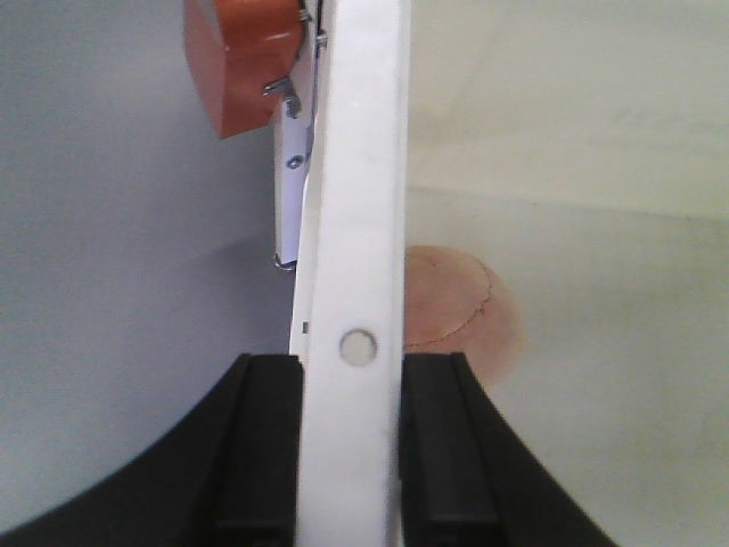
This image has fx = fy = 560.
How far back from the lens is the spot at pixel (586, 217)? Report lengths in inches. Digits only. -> 14.8
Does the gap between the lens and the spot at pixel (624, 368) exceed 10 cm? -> Yep
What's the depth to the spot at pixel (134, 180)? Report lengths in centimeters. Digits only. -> 124.7
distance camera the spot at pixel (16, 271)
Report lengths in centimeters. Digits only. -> 116.4
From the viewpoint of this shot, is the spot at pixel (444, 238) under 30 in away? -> Yep
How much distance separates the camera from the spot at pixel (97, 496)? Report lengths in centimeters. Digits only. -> 7.0
